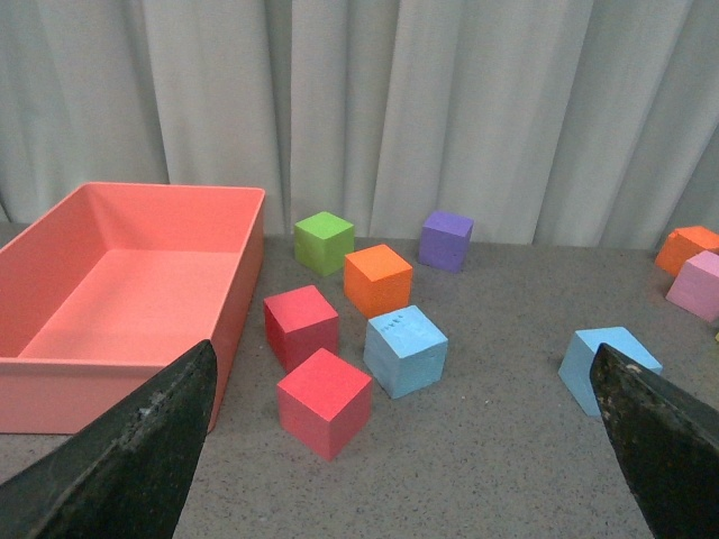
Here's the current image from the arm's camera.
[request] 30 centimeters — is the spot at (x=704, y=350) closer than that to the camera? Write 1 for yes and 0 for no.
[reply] 0
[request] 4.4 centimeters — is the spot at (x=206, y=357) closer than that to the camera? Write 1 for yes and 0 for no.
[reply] 0
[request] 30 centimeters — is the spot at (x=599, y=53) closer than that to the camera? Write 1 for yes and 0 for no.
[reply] 0
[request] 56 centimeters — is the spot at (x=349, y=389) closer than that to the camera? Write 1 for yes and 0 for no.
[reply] 1
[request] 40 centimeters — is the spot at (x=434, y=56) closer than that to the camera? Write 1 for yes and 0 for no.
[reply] 0
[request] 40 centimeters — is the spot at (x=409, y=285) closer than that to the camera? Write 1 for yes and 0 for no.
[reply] 0
